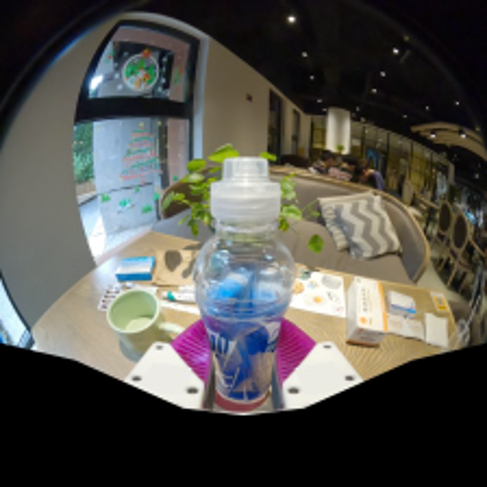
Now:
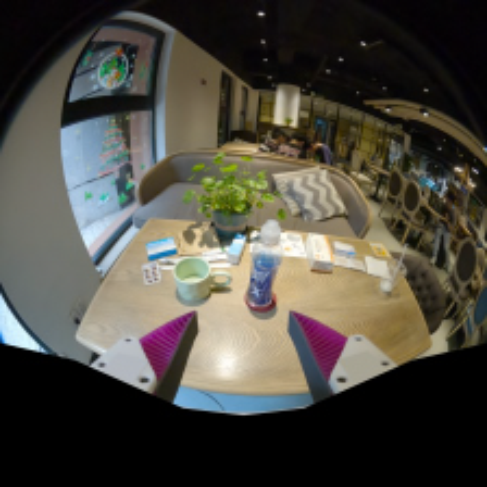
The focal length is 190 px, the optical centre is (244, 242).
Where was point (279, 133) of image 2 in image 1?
[329, 155]
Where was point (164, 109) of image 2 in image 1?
[201, 120]
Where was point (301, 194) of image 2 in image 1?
[349, 224]
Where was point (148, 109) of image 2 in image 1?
[185, 118]
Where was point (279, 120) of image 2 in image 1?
[331, 147]
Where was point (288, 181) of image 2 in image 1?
[335, 207]
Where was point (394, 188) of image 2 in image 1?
[444, 222]
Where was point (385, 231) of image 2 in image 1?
[434, 273]
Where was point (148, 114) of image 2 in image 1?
[185, 123]
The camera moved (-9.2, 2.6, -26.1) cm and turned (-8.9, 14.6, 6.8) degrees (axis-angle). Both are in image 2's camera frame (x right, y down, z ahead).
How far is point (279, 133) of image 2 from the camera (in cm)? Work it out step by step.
Match in image 1: (329, 155)
Lens distortion: too large to triangulate
Estimated depth ≈ 212.0 cm
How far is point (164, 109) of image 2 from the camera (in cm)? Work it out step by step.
Match in image 1: (201, 120)
Lens distortion: too large to triangulate
Estimated depth ≈ 136.8 cm
